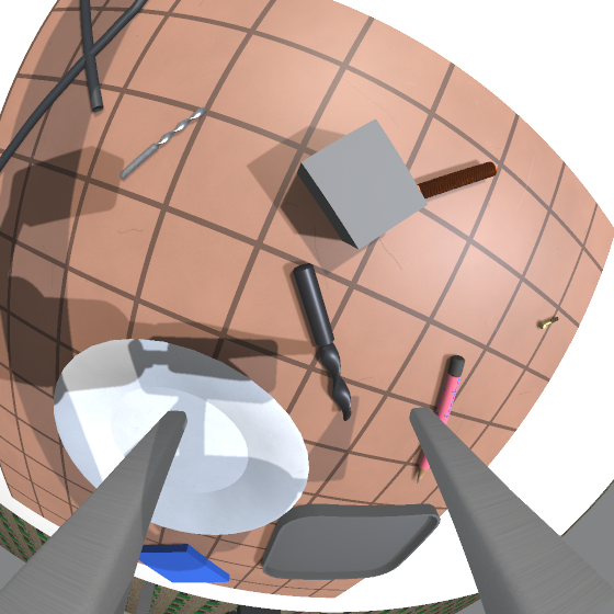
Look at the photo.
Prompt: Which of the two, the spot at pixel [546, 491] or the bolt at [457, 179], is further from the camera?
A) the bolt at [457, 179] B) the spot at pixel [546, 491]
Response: B

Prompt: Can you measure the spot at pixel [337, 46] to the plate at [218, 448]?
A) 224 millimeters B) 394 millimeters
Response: A

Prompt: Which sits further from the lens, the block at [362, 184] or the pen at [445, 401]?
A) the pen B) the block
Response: A

